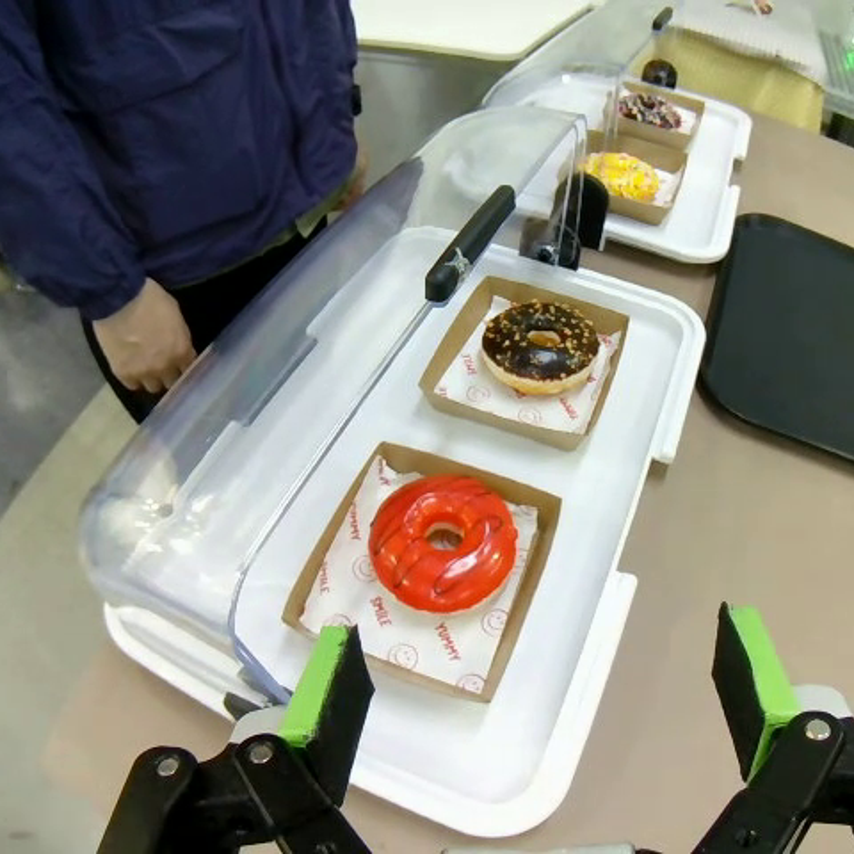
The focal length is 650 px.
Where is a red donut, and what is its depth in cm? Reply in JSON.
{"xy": [438, 579], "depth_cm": 36.7}
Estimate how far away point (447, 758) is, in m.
0.334
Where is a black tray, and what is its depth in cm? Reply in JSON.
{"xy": [821, 354], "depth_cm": 56.4}
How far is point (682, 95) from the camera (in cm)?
85.9
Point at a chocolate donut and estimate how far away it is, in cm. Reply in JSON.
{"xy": [539, 346], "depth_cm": 50.3}
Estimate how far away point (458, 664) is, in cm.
37.1
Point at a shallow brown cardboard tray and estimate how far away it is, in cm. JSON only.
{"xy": [402, 458], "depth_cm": 43.2}
